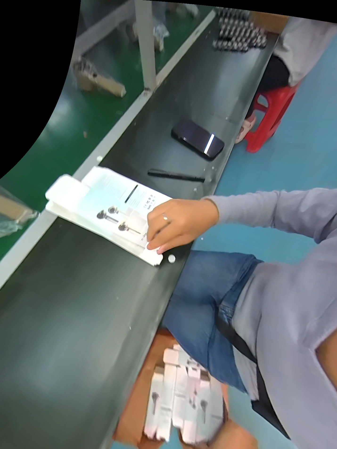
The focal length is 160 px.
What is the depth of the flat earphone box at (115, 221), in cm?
32.3
